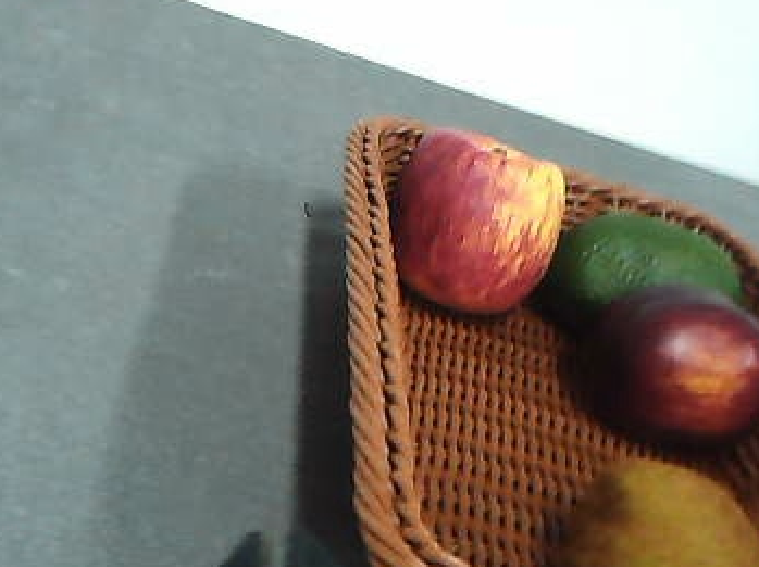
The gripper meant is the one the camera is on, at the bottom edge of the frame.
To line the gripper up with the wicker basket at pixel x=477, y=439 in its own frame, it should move 6.9 cm to the right and 9.0 cm down.
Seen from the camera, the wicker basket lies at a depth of 34.8 cm.
